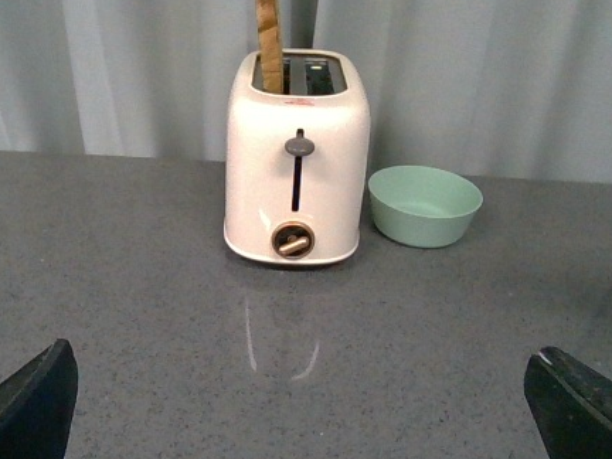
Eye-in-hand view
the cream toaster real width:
123 millimetres
